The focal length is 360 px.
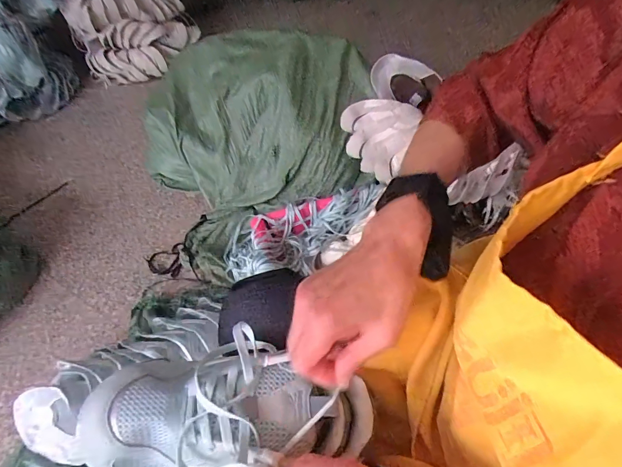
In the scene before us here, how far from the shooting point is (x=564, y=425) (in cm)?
19.2

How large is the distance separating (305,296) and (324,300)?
0.070ft

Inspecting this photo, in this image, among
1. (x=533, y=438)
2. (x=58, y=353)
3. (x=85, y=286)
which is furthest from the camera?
(x=85, y=286)

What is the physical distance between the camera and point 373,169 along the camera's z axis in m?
0.848

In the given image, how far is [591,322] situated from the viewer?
194 millimetres

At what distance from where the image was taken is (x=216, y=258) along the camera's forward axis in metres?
0.907

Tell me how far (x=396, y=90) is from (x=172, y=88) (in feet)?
1.850

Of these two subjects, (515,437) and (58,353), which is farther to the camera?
(58,353)

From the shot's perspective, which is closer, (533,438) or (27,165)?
(533,438)

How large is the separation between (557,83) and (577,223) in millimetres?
127

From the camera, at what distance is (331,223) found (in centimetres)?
87.8

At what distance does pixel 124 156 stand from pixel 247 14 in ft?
1.982

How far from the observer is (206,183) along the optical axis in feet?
3.384

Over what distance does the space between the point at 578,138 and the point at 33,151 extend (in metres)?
1.363

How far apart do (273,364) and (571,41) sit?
34.3 cm

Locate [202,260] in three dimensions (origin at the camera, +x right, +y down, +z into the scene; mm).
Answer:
(-273, 67, 900)

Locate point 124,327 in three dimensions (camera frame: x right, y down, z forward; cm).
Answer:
(-44.1, 22.2, 84.6)

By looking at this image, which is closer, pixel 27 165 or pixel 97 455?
pixel 97 455

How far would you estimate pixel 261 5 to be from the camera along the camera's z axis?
1243 mm

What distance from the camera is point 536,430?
0.689 feet

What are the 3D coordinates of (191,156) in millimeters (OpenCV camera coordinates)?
(-338, -219, 1013)

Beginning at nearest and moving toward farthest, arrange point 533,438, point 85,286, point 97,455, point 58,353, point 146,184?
point 533,438, point 97,455, point 58,353, point 85,286, point 146,184

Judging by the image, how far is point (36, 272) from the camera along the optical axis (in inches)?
36.90
